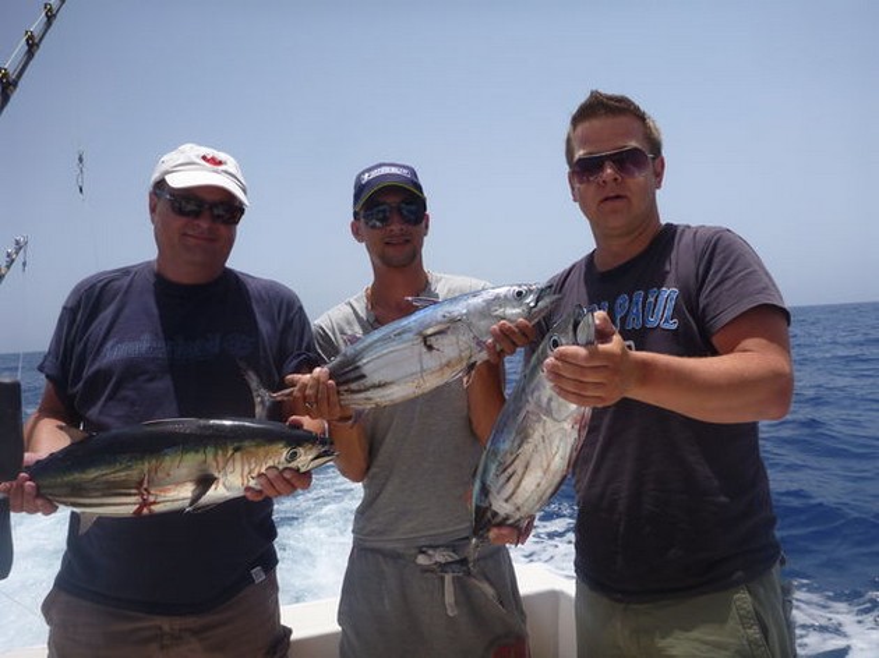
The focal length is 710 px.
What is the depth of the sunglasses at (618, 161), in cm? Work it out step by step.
Endpoints: (569, 169), (655, 158)
True size: about 16.0 cm
Size in the image = sqrt((655 - 569)^2 + (169 - 158)^2) = 87 px
Depth = focal length * true size / size in the image = 710 * 16.0 / 87 = 130.6 cm
